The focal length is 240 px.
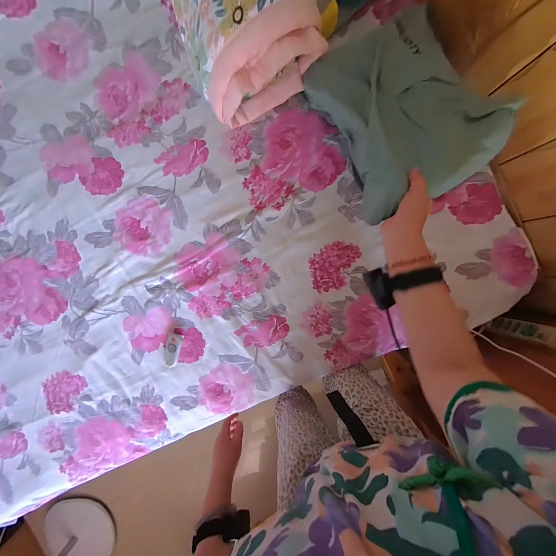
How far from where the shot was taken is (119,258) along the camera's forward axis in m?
0.703

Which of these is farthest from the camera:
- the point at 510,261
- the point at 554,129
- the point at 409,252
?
the point at 510,261

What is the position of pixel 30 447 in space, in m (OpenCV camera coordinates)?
(-0.777, 0.532, 0.752)

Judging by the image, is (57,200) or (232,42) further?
(57,200)

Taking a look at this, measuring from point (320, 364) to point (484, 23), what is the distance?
2.934 ft

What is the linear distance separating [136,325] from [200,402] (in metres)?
0.306

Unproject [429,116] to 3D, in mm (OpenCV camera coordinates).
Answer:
(285, -304, 451)

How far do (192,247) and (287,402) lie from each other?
60.5 centimetres

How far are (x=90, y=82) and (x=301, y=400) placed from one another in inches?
46.03

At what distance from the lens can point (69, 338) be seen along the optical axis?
0.726 metres

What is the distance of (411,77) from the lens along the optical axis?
48.5 cm

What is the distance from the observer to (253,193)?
2.242 ft

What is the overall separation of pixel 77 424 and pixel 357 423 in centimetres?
86.7

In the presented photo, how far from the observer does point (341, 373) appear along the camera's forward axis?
0.717m

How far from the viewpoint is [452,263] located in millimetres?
680

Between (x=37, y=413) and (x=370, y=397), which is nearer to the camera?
(x=370, y=397)

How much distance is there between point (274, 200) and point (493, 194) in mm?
598

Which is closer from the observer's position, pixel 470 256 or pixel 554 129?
pixel 554 129

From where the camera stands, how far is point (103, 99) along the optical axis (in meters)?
0.677

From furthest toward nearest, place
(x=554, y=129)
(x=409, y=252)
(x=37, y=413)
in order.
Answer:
1. (x=37, y=413)
2. (x=554, y=129)
3. (x=409, y=252)

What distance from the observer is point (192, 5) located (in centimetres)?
51.5

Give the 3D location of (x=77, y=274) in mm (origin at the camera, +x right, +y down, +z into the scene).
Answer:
(-592, -10, 705)

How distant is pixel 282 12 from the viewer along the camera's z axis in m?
0.478
